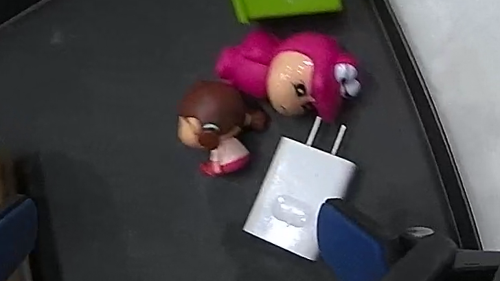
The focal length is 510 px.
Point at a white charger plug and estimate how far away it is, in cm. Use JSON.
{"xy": [303, 177], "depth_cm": 21.0}
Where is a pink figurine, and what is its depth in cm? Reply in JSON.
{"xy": [303, 71], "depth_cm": 20.9}
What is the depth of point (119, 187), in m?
0.268
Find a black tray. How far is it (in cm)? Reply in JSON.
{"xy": [77, 81], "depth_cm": 29.8}
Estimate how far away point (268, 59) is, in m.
0.223
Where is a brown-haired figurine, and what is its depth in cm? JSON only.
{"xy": [215, 112], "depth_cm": 22.4}
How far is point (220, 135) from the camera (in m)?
0.227
